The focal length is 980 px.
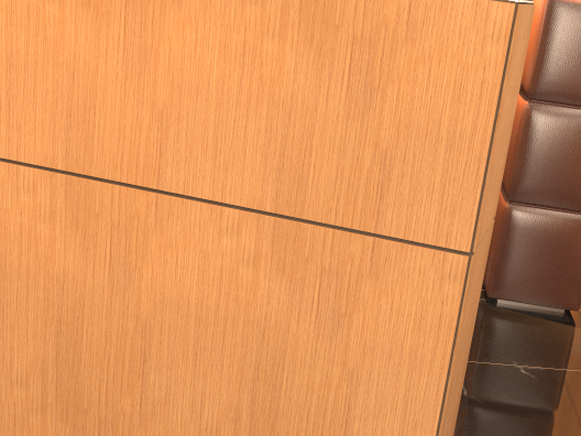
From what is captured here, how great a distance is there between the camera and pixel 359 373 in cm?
217

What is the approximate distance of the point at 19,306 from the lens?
7.91 feet

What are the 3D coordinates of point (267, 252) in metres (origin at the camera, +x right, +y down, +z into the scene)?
(-0.05, 0.08, 2.18)

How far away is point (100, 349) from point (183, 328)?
230 mm

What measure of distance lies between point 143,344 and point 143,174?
41cm

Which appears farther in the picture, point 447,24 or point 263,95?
point 263,95

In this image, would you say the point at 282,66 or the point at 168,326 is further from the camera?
the point at 168,326

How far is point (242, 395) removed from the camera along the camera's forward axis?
2.27 m

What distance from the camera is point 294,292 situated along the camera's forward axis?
2.18 m

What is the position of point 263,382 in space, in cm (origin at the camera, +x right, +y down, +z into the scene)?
(-6, 38, 225)

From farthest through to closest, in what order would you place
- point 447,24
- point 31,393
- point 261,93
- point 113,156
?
point 31,393
point 113,156
point 261,93
point 447,24

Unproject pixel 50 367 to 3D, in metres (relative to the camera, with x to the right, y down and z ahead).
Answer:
(-0.59, 0.37, 2.42)

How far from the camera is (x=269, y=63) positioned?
2.09 m

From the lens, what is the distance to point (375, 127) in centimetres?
205

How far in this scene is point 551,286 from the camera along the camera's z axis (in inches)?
184

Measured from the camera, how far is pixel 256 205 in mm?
2165

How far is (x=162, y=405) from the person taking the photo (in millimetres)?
2345

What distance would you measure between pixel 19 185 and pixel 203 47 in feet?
1.88

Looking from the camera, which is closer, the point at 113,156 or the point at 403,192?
the point at 403,192

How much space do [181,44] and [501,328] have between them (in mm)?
2726

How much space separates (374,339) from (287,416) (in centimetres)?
29

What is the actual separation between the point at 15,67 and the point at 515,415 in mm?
2175

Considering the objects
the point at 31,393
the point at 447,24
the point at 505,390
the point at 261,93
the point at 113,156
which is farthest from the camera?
the point at 505,390
